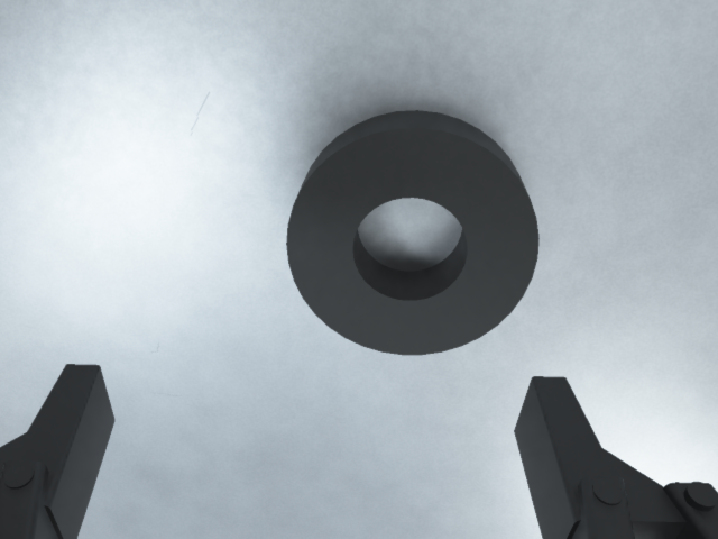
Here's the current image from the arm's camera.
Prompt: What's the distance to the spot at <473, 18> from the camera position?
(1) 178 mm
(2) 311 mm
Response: (1)

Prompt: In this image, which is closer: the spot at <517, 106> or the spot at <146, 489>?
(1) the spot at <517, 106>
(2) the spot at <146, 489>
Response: (1)

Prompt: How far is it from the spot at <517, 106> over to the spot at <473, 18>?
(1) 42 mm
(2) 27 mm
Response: (2)

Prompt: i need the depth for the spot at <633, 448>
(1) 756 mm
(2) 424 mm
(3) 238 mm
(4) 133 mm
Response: (3)

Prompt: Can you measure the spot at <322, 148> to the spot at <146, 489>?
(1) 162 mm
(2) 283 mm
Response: (1)

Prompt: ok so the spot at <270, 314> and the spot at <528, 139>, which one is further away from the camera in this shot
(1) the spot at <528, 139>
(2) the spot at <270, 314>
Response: (2)

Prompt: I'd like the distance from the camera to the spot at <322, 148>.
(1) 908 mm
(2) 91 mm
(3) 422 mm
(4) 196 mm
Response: (4)

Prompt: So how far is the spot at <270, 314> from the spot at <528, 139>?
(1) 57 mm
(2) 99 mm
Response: (2)

